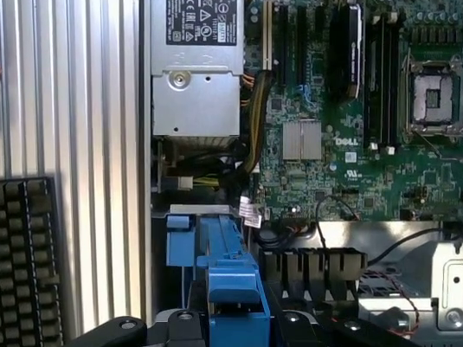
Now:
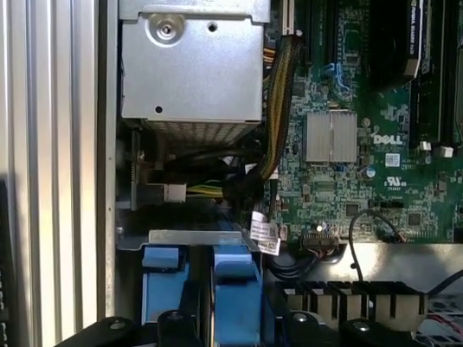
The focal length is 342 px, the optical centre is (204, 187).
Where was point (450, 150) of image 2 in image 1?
[392, 149]
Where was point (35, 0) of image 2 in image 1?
[75, 39]
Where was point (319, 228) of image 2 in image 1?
[294, 210]
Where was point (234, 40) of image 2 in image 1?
[221, 86]
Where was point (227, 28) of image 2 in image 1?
[216, 78]
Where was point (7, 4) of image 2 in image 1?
[53, 43]
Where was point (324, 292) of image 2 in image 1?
[293, 253]
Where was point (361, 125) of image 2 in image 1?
[325, 131]
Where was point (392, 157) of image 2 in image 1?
[350, 154]
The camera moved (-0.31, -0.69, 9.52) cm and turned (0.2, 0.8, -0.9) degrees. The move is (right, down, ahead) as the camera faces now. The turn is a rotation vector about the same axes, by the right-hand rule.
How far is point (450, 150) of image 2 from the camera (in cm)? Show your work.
In image 1: (392, 149)
Lens distortion: small
Corrected for the turn = (392, 149) rotated by (-0.2, -0.8, 0.9) degrees = (386, 153)
Parallax in x = 386 − 450 = -64 px
Pixels from centre = 386 − 204 = 182 px
Depth = (focal length × move right − pixels from centre × move ahead) ÷ parallax = (342 × (-0.31) − 182 × 9.52) ÷ (-64) = (-106.02 − 1732.64) ÷ (-64) = -1838.66 ÷ (-64) = 28.7 cm
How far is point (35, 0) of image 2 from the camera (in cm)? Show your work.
In image 1: (75, 39)
Lens distortion: small
Corrected for the turn = (75, 39) rotated by (-0.2, -0.8, 0.9) degrees = (72, 38)
Parallax in y = 38 − 0 = 38 px
Pixels from centre = 38 − 187 = -149 px
Depth = (focal length × move down − pixels from centre × move ahead) ÷ parallax = (342 × (-0.69) − (-149) × 9.52) ÷ 38 = (-235.98 − (-1418.48)) ÷ 38 = 1182.5 ÷ 38 = 31.1 cm
